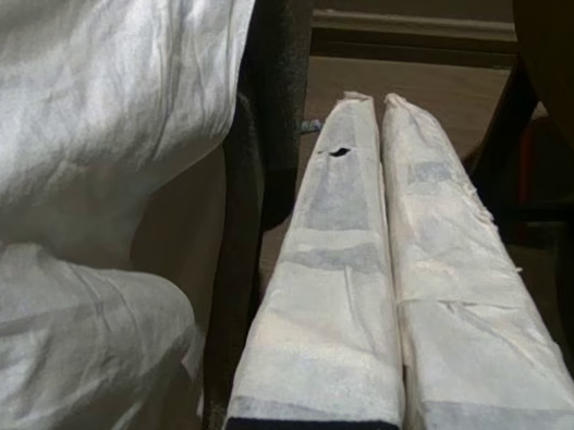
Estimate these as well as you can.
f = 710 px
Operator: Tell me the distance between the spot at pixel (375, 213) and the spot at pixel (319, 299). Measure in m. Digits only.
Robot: 0.02
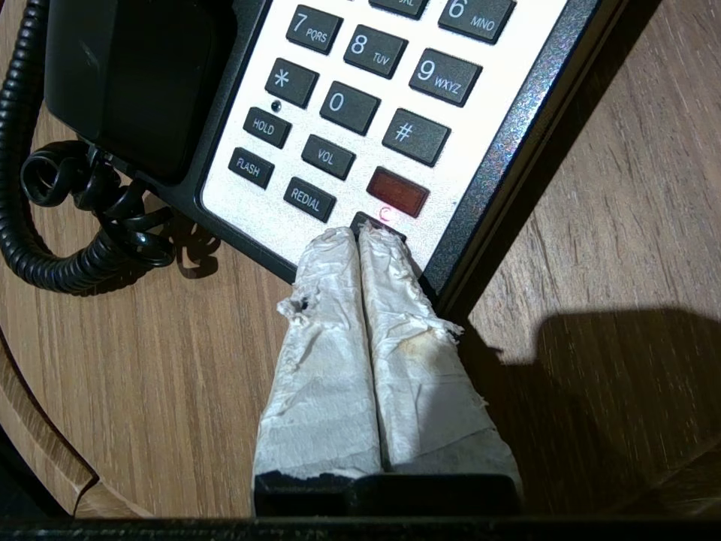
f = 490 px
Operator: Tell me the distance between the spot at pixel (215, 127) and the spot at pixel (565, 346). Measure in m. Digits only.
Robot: 0.12
